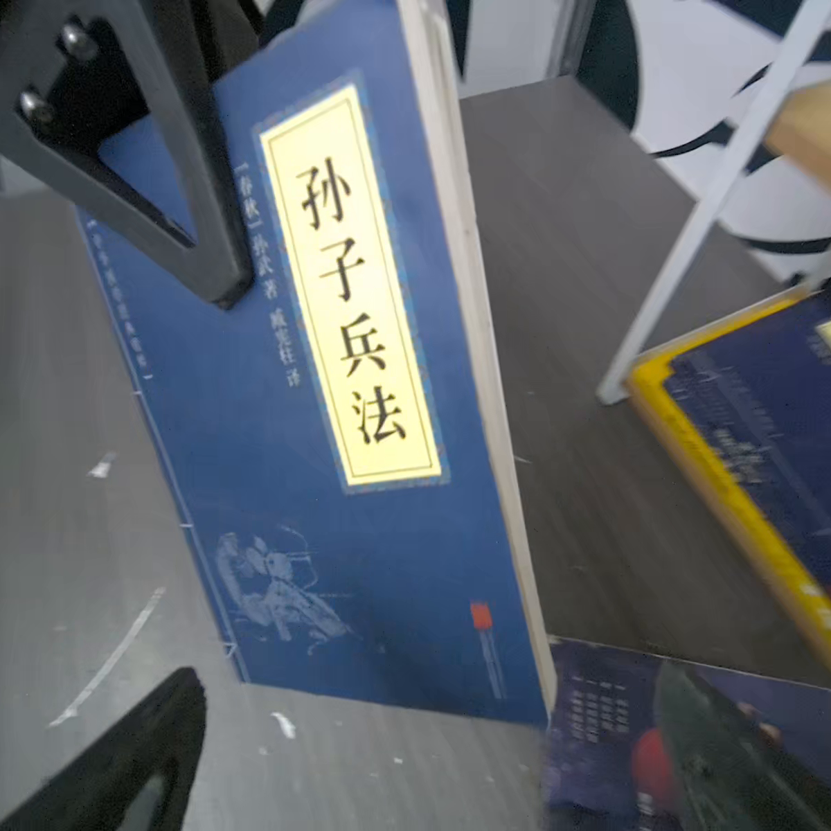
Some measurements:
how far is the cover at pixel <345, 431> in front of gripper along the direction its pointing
6.0 centimeters
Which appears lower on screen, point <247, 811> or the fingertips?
point <247, 811>
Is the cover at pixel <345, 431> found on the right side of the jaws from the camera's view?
nope
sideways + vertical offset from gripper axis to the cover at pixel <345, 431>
left 2.5 centimeters and up 2.3 centimeters
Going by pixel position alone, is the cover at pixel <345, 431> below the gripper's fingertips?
nope
